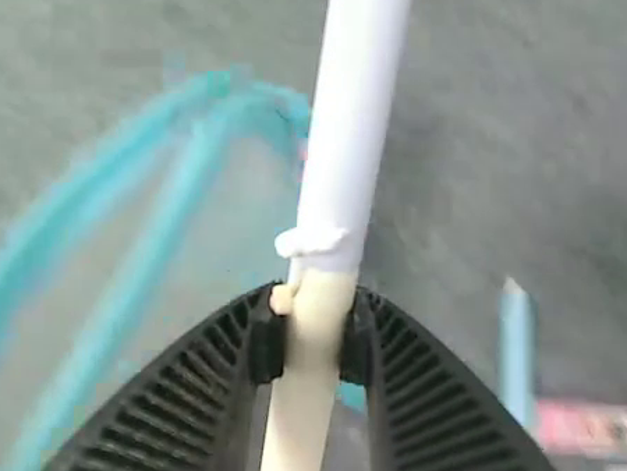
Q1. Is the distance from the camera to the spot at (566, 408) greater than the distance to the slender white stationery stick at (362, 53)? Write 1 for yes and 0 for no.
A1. 1

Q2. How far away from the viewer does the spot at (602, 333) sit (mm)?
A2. Approximately 379mm.

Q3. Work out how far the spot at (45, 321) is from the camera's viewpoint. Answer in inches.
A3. Approximately 14.7in.

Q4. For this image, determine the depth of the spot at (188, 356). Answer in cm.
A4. Approximately 10.9cm.

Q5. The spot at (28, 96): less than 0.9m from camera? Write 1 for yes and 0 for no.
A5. 1

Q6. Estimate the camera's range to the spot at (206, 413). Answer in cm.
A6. Approximately 9.6cm.

